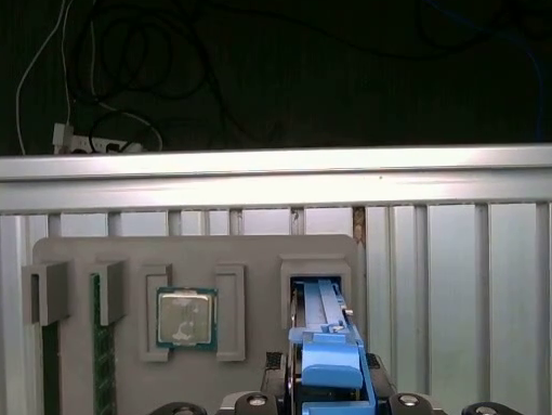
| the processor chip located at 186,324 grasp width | 35mm |
